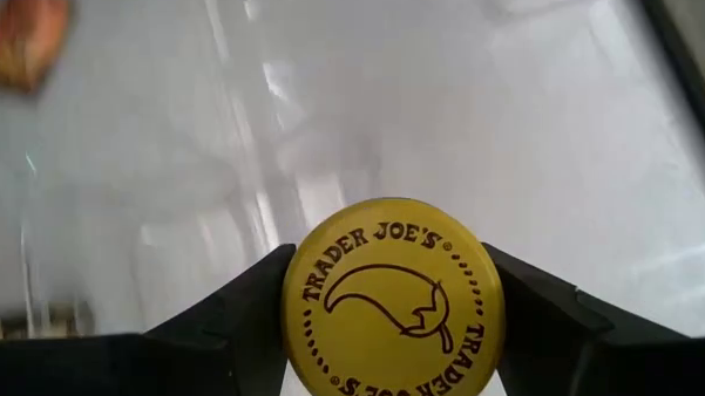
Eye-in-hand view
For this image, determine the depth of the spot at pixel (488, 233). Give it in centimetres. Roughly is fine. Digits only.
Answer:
37
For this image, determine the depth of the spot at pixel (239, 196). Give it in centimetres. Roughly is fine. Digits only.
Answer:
38
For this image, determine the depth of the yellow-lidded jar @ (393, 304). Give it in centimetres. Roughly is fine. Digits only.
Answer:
9
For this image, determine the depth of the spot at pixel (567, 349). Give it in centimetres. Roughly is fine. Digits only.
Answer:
6
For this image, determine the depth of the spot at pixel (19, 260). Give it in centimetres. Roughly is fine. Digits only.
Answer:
37
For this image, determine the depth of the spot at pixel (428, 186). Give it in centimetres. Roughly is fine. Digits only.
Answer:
38
